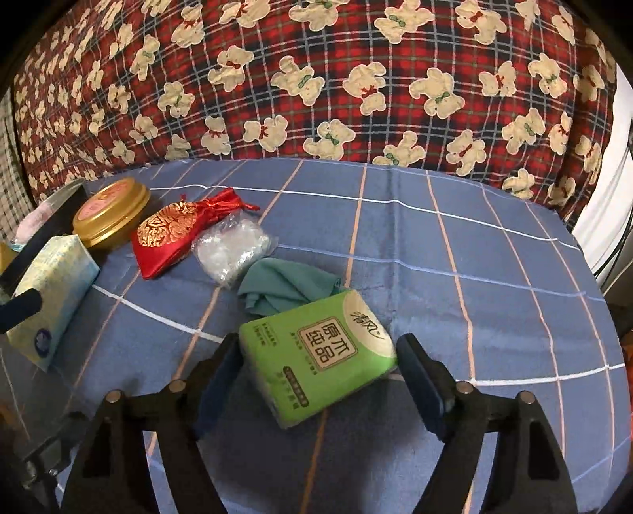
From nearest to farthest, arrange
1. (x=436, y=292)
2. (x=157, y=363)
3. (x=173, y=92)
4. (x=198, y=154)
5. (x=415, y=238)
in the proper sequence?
(x=157, y=363) < (x=436, y=292) < (x=415, y=238) < (x=173, y=92) < (x=198, y=154)

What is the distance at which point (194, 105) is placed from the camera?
275 millimetres

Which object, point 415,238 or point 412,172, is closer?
point 415,238

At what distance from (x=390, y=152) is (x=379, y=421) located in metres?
0.331

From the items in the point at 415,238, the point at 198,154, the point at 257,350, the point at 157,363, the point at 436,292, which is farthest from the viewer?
the point at 198,154

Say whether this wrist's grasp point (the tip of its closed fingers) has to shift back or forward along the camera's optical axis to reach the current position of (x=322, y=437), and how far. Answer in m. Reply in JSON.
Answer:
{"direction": "back", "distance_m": 0.026}

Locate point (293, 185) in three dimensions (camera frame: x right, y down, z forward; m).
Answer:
(-0.031, -0.104, 0.276)

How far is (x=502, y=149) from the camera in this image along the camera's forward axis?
24.7 centimetres

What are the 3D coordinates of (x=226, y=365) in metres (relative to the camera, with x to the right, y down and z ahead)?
(-0.038, 0.038, 0.090)

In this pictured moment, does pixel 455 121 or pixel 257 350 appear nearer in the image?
pixel 257 350

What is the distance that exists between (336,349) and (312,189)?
0.209 meters

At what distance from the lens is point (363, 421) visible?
0.355 ft

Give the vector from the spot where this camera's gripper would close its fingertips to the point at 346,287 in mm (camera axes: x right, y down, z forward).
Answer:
(18, -26, 40)

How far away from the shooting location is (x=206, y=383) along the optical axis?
2.89 inches

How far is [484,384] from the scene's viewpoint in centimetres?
11.5

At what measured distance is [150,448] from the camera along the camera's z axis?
86mm

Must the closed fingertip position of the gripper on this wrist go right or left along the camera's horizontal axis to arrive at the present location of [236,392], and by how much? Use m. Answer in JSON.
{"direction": "left", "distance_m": 0.048}

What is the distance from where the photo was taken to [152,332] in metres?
0.140

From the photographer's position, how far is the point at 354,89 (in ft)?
0.827

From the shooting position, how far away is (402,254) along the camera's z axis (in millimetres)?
194

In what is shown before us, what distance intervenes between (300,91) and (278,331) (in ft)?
1.032

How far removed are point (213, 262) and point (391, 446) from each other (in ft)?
0.546

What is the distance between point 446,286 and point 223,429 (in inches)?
7.06

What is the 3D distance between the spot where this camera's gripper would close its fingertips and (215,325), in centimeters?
7.2

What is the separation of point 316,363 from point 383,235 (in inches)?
5.65

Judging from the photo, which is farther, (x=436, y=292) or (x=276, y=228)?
(x=276, y=228)

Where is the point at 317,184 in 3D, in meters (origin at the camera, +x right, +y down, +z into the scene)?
(-0.002, -0.104, 0.276)
